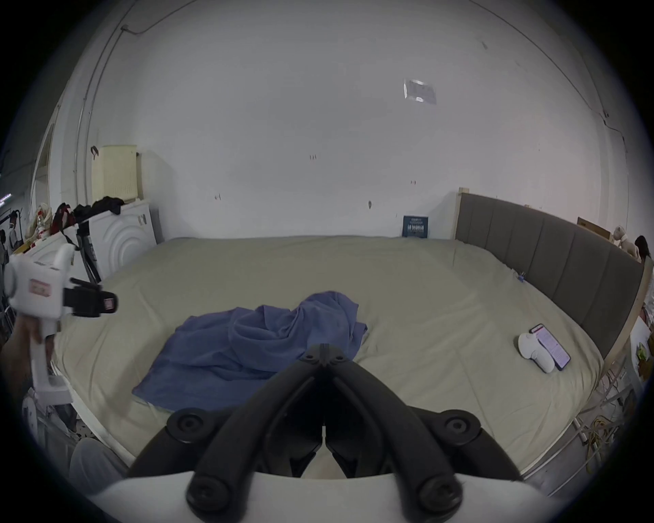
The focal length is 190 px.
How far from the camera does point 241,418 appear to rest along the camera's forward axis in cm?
4.5

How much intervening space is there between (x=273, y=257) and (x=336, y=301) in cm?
42.5

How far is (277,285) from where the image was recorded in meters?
0.582

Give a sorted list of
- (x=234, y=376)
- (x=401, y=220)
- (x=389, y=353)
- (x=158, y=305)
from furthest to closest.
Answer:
(x=401, y=220), (x=158, y=305), (x=389, y=353), (x=234, y=376)

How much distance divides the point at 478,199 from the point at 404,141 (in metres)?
0.543

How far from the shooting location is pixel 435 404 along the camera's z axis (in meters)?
0.228

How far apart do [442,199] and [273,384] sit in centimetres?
134.2

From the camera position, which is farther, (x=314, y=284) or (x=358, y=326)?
(x=314, y=284)

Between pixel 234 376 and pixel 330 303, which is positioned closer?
pixel 234 376

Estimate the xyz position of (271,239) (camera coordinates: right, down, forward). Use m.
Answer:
(-0.305, -0.121, 1.031)

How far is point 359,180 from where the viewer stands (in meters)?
1.056

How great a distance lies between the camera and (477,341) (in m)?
0.333

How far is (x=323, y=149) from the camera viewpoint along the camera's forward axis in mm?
990

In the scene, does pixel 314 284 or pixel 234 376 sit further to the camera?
pixel 314 284

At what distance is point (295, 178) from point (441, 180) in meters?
0.916

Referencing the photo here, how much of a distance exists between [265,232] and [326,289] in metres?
0.782

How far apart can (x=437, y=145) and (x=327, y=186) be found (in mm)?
751

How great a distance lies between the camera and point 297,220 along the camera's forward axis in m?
1.152

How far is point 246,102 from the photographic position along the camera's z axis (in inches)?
33.90

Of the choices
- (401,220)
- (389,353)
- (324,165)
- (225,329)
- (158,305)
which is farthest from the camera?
(401,220)

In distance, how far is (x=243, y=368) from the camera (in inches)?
11.48

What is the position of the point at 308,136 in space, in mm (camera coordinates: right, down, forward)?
(-109, -720, 961)

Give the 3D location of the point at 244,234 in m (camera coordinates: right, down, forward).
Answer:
(-0.541, -0.179, 1.192)
